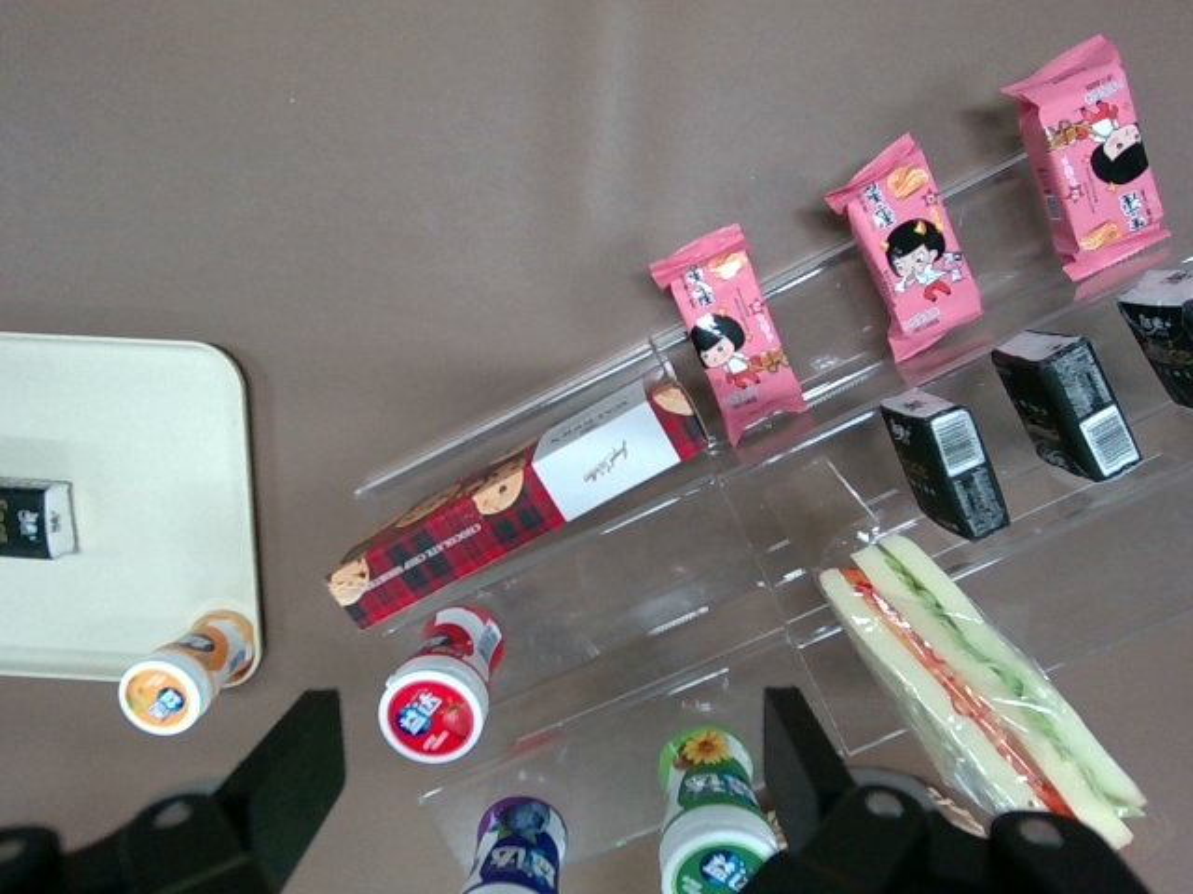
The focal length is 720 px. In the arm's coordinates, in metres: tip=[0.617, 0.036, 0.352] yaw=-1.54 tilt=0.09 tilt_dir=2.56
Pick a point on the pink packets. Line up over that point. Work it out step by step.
Pink packets: at (727, 336)
Where the gripper would land: (613, 451)
Offset right in the image: about 0.067 m
Offset up in the image: about 0.060 m
Image right, in the arm's axes = (cos(yaw), sin(yaw)) = (cos(-1.54), sin(-1.54)) = (0.031, -1.000)
Image up, in the arm's axes = (-sin(yaw), cos(yaw)) = (1.000, 0.031)
Move = offset right * image right + offset up * image up = 0.067 * (0.031, -1.000) + 0.060 * (1.000, 0.031) = (0.062, -0.065) m
Target = tip + move = (0.617, 0.036) + (0.062, -0.065) = (0.679, -0.029) m
Distance to move = sqrt(0.062^2 + (-0.065)^2) = 0.090 m
Already lined up (within 0.02 m)? 0.090 >= 0.02, so no
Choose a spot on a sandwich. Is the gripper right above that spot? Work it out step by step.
Sandwich: at (979, 680)
Where the gripper would land: (613, 451)
Offset right in the image: about 0.163 m
Offset up in the image: about -0.083 m
Image right, in the arm's axes = (cos(yaw), sin(yaw)) = (cos(-1.54), sin(-1.54)) = (0.031, -1.000)
Image up, in the arm's axes = (-sin(yaw), cos(yaw)) = (1.000, 0.031)
Move = offset right * image right + offset up * image up = 0.163 * (0.031, -1.000) + (-0.083) * (1.000, 0.031) = (-0.078, -0.166) m
Target = tip + move = (0.617, 0.036) + (-0.078, -0.166) = (0.539, -0.130) m
Distance to move = sqrt((-0.078)^2 + (-0.166)^2) = 0.183 m
Lined up (within 0.02 m)? 0.183 >= 0.02, so no
